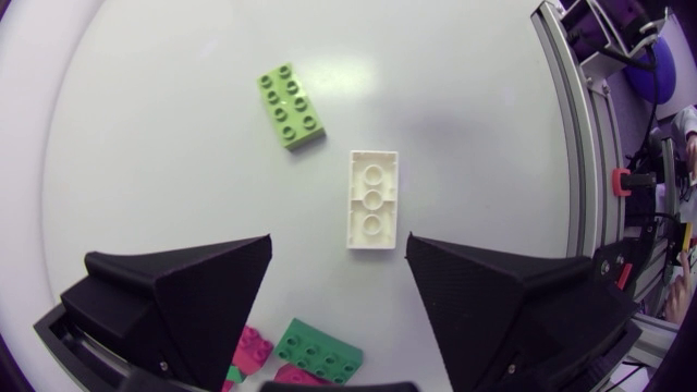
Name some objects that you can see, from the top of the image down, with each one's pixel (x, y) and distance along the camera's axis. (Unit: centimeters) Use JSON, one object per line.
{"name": "light green toy brick", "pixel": [296, 122], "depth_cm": 16.9}
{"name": "white toy brick", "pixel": [374, 175], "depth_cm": 15.9}
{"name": "light green toy brick", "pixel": [305, 346], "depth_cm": 15.0}
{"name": "pink toy brick", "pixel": [252, 352], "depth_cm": 14.6}
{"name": "pink toy brick", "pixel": [288, 374], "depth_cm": 14.8}
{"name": "light green toy brick", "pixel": [234, 374], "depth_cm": 13.9}

